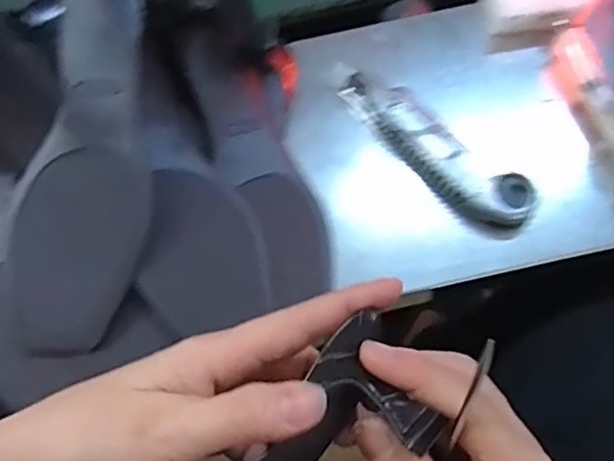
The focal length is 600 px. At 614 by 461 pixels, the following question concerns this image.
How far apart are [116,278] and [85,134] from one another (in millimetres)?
84

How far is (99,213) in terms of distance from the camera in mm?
351

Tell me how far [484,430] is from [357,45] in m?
0.290

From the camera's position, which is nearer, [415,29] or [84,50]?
[84,50]

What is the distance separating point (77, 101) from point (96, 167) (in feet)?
0.129

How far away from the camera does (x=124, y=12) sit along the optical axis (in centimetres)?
36.4

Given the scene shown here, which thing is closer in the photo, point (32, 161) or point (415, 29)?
point (32, 161)

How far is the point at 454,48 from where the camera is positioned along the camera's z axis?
16.80 inches

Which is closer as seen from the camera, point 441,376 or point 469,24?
point 441,376

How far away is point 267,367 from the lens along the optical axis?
0.250 metres

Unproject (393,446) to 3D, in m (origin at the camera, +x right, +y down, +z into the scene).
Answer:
(0.035, 0.087, 0.236)

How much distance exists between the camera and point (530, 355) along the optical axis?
42.1 centimetres

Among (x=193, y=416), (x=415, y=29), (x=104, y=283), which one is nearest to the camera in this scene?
(x=193, y=416)

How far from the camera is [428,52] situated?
0.426 m

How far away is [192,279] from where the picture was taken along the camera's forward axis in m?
0.359

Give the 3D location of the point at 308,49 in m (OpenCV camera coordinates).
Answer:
(0.002, -0.127, 0.434)

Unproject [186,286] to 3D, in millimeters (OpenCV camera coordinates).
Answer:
(-70, 33, 358)

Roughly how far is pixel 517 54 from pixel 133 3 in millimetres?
255

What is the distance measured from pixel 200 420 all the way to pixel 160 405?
0.016 m

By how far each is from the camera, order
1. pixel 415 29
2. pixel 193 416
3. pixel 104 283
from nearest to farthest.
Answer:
pixel 193 416 < pixel 104 283 < pixel 415 29

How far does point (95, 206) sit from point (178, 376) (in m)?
0.151

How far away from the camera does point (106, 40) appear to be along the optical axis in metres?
0.363

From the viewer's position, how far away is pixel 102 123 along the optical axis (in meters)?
0.357
